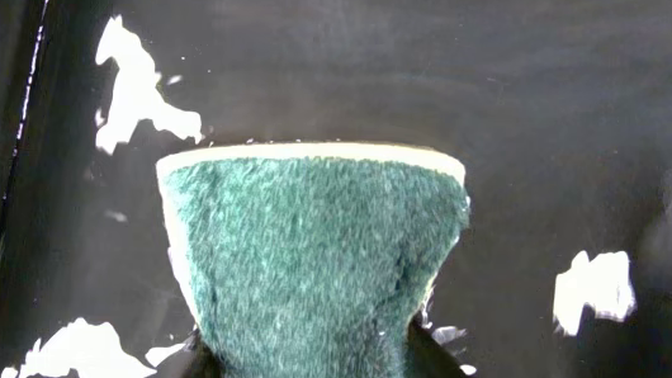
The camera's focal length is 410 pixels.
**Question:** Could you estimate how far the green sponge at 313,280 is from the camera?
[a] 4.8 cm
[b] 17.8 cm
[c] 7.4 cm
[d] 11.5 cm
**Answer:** c

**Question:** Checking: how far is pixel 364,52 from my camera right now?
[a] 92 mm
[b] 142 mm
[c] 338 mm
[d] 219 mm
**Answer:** a

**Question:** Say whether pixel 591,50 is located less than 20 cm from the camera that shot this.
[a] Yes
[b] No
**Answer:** a

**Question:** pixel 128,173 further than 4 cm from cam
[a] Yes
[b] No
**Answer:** a

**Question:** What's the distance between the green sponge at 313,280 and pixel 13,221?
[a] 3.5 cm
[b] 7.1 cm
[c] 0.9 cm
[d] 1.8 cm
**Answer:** b

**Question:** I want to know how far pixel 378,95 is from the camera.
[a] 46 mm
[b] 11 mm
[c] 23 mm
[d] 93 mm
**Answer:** d

